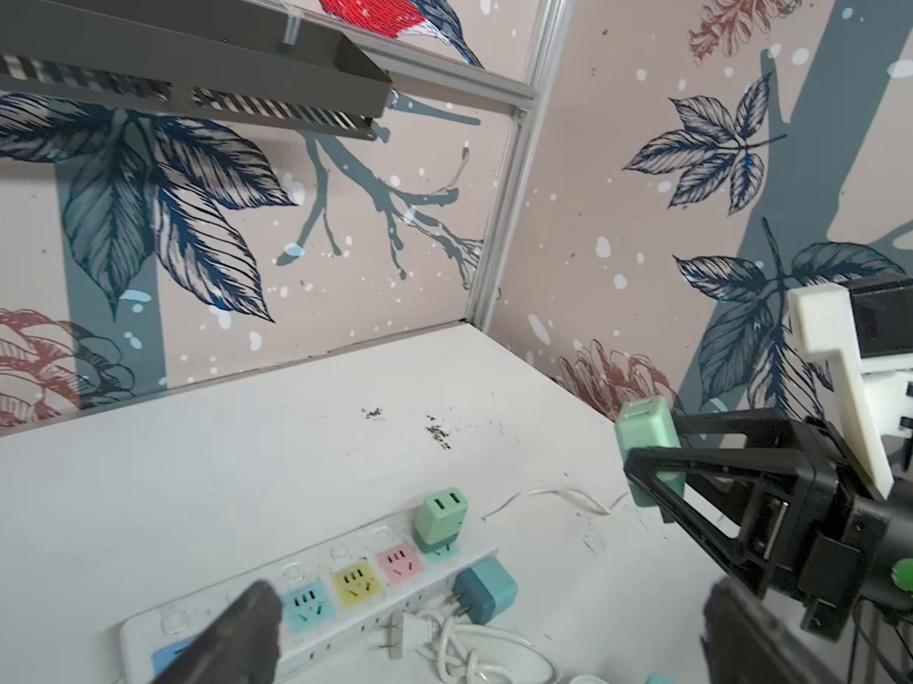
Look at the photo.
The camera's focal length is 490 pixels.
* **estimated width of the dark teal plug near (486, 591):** 2 in
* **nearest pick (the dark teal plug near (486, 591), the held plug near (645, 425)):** the held plug
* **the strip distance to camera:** 16 in
